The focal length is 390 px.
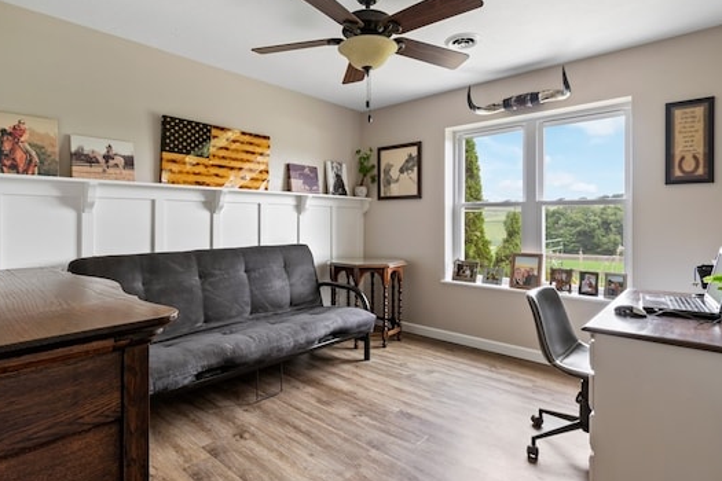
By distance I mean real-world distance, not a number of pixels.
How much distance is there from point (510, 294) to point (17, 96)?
13.0 ft

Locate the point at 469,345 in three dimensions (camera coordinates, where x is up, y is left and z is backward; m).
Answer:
(-1.02, -1.06, -3.89)

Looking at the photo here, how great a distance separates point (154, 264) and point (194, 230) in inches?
20.7

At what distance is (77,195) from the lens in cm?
264

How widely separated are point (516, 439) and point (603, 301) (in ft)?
4.90

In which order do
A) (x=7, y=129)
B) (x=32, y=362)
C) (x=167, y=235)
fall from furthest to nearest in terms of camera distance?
1. (x=167, y=235)
2. (x=7, y=129)
3. (x=32, y=362)

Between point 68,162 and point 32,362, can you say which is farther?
point 68,162

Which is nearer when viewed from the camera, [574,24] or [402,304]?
[574,24]

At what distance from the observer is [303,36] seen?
2.77 meters

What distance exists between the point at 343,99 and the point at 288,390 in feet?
9.82

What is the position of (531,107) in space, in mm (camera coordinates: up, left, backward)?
(1158, -1482, -3416)

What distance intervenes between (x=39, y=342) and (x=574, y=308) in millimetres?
3527

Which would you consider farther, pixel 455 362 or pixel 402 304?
pixel 402 304

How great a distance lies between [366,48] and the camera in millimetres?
2061

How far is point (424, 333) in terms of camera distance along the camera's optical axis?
13.9 ft

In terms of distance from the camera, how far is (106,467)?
28.3 inches

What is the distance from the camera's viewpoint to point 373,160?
4.66m

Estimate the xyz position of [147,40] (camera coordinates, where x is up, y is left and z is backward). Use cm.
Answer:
(148, 158, -286)

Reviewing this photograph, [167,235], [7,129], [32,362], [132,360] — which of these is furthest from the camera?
[167,235]

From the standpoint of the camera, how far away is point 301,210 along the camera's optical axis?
405cm

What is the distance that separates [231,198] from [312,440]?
2.13m

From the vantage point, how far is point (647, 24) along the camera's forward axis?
8.49 feet

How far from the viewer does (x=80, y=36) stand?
263 centimetres
